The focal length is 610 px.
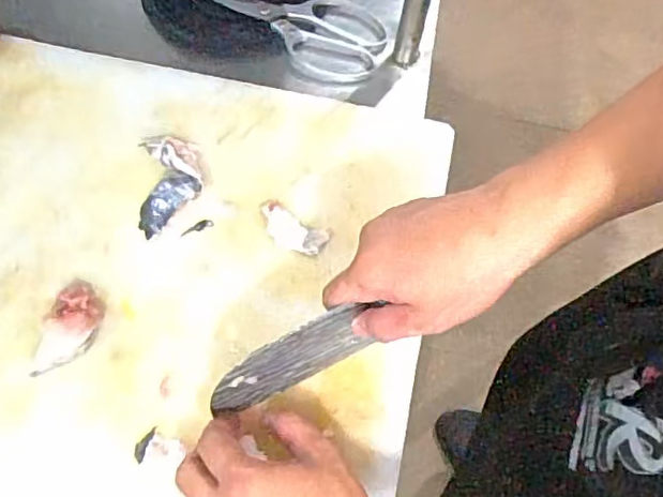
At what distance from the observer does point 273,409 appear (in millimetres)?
454

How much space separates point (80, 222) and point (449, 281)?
0.340 metres

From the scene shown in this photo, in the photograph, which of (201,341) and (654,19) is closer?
(201,341)

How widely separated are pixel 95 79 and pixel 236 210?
0.667 feet

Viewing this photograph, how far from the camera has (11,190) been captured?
1.822ft

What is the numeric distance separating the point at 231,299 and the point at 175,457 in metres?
0.131

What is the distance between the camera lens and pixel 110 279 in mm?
504

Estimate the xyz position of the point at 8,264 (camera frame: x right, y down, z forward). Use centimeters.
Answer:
(-26.9, 1.3, 51.1)

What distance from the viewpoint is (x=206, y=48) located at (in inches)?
23.62

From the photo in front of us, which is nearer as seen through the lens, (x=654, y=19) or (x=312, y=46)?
(x=312, y=46)

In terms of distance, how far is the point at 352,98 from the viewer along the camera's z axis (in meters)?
0.599

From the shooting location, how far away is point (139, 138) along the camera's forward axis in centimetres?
56.7

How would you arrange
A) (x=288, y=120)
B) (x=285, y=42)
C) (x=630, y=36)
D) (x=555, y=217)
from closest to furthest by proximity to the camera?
(x=555, y=217), (x=288, y=120), (x=285, y=42), (x=630, y=36)

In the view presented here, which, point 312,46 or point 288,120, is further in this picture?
point 312,46

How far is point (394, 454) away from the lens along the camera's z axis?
18.02 inches

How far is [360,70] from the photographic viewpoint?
1.986ft

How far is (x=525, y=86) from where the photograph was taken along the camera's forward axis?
1.682 meters

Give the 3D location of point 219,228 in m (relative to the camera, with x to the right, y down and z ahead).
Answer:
(-0.096, -0.017, 0.522)

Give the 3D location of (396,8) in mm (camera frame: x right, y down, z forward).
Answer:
(67, -248, 632)

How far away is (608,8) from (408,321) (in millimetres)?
1728

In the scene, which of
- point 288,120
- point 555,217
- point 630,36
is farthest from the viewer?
point 630,36

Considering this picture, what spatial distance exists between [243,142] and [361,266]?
0.229m

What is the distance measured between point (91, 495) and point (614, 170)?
0.397 metres
